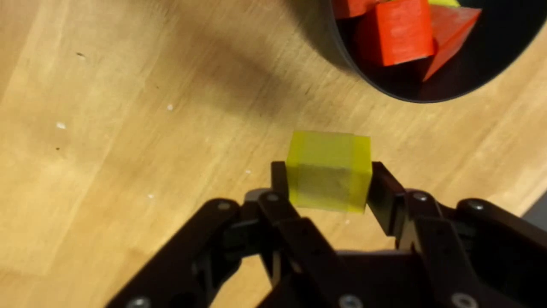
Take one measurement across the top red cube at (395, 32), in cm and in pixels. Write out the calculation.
Real size ≈ 5.3 cm
Edges: (355, 37), (432, 28)
Size in pixels = √((432 − 355)² + (37 − 28)²) = 78 px
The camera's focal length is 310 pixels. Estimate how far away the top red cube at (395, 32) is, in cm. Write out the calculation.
Depth = focal length × real size ÷ size in pixels = 310 × 5.3 ÷ 78 = 21.1 cm
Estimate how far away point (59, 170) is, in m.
0.25
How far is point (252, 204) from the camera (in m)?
0.13
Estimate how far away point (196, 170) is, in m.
0.28
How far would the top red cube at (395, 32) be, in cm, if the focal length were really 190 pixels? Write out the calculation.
Depth = focal length × real size ÷ size in pixels = 190 × 5.3 ÷ 78 = 12.9 cm
